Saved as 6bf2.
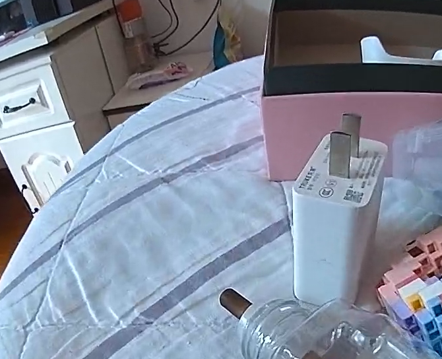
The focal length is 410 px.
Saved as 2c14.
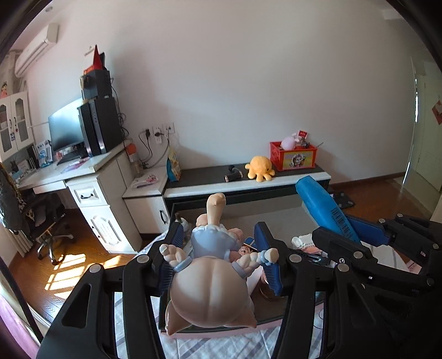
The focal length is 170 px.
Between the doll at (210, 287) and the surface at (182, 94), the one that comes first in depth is the doll at (210, 287).
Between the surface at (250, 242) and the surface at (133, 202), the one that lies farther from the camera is the surface at (133, 202).
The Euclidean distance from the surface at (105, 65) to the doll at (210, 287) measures 156.9cm.
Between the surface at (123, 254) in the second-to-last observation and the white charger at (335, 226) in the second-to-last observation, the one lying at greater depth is the surface at (123, 254) in the second-to-last observation.
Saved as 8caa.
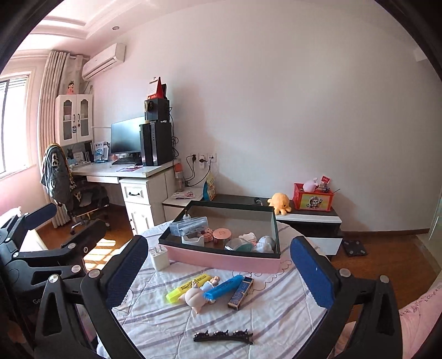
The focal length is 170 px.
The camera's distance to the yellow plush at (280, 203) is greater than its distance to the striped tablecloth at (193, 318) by 98.8cm.
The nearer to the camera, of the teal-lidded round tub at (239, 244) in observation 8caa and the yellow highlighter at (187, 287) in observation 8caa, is the yellow highlighter.
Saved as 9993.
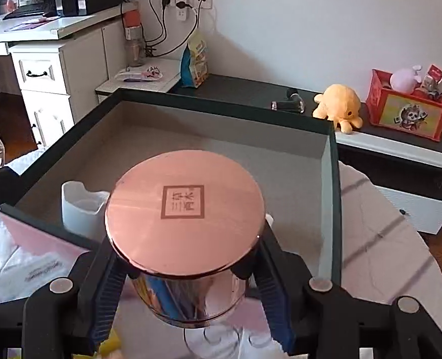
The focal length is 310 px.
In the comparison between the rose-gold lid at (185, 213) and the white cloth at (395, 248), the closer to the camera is the rose-gold lid.
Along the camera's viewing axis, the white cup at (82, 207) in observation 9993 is 23.3cm out.
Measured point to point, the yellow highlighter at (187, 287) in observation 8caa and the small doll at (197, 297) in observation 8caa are 4.6cm apart.
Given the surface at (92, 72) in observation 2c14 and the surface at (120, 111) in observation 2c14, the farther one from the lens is the surface at (120, 111) in observation 2c14.
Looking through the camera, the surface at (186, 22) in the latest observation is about 124.9cm away.
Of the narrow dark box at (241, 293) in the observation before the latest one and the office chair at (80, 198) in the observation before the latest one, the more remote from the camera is the office chair.
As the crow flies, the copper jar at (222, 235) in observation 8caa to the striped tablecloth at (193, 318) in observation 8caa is 20.8cm.
